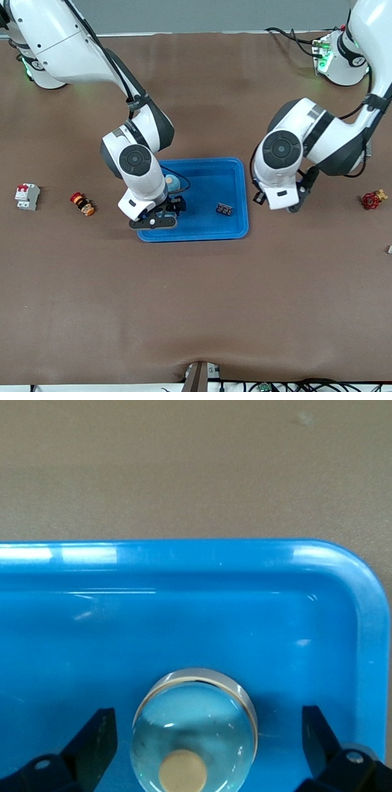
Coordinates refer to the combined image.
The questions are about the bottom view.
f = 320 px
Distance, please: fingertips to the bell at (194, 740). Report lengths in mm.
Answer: 29 mm.
